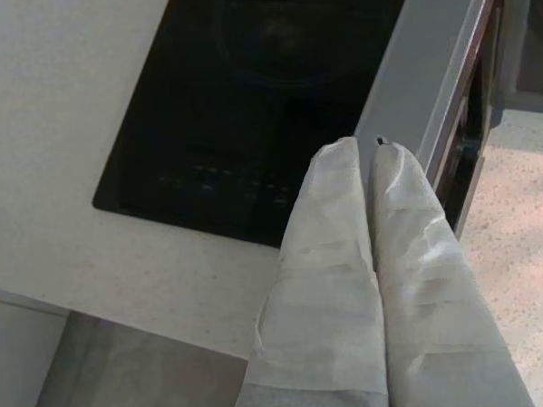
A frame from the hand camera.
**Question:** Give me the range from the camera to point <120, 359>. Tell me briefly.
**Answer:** The range from the camera to point <120, 359> is 1560 mm.

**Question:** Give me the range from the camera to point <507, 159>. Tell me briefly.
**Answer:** The range from the camera to point <507, 159> is 489 mm.

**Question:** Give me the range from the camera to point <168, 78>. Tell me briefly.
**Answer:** The range from the camera to point <168, 78> is 621 mm.

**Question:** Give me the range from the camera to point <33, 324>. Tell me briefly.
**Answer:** The range from the camera to point <33, 324> is 1419 mm.

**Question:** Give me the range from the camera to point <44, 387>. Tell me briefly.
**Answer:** The range from the camera to point <44, 387> is 1585 mm.

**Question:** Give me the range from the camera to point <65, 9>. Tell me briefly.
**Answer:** The range from the camera to point <65, 9> is 703 mm.

